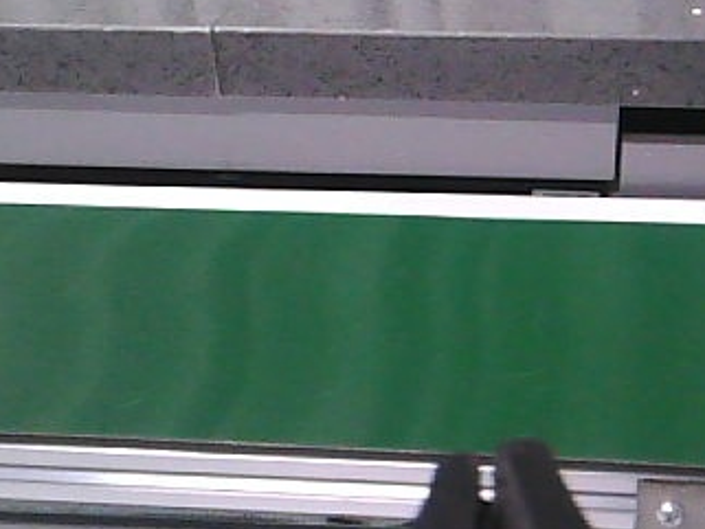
(1) Depth reading at the point at (684, 262) (inches)?
Solution: 15.1
(2) How far from the camera would you say the point at (646, 378) is (inches)?
Solution: 12.7
(3) Give me the range from the camera to the point at (622, 418). Measure in inches.
Solution: 12.1
